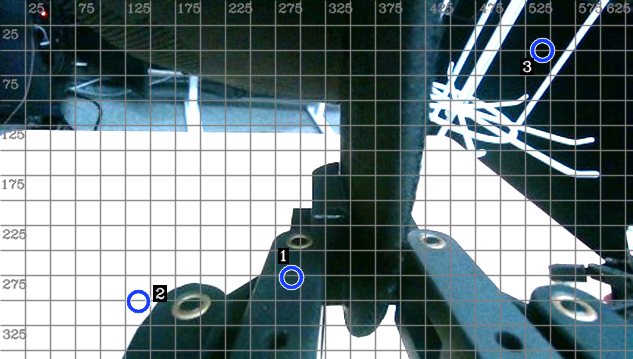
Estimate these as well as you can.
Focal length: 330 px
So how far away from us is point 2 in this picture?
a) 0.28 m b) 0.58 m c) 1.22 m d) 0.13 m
a) 0.28 m

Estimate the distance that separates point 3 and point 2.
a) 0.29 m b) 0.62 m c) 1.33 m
c) 1.33 m

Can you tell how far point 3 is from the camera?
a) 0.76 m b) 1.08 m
b) 1.08 m

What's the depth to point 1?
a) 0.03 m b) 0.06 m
b) 0.06 m

